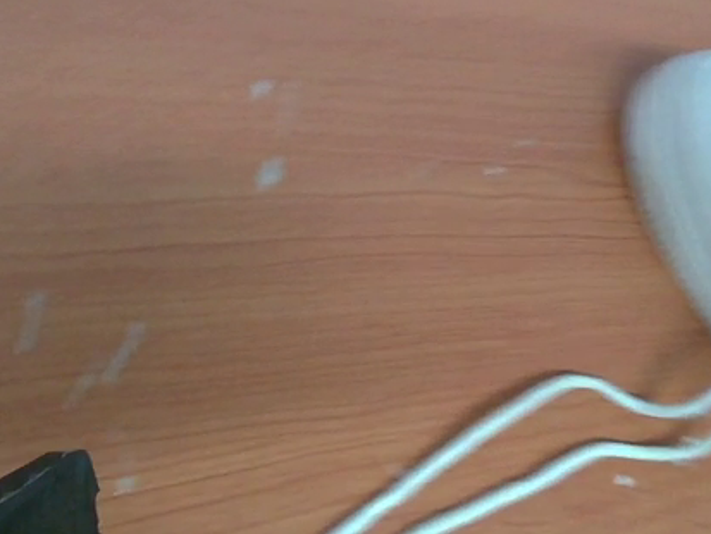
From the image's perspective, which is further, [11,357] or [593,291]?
[593,291]

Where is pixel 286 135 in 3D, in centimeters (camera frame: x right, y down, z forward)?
(-2.7, -5.3, 27.0)

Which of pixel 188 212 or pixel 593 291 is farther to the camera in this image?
pixel 593 291

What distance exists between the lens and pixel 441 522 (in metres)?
0.233

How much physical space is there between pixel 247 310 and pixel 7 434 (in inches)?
3.19

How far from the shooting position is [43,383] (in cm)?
21.5

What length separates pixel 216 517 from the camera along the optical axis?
21.6cm

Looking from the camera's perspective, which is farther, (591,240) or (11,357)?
(591,240)

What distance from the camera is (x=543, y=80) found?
323 mm

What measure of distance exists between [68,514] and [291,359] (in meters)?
0.149

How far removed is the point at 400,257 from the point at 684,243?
0.435ft

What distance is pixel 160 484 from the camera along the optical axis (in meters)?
0.214

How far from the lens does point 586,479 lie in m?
0.258

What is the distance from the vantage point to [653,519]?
0.260 metres

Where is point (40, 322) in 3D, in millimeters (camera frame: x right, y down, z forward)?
(-100, 18, 221)

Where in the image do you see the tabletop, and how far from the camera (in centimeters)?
[205, 93], 26.6 centimeters

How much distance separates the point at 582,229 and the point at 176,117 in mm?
180

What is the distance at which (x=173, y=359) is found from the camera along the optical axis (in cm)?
22.9
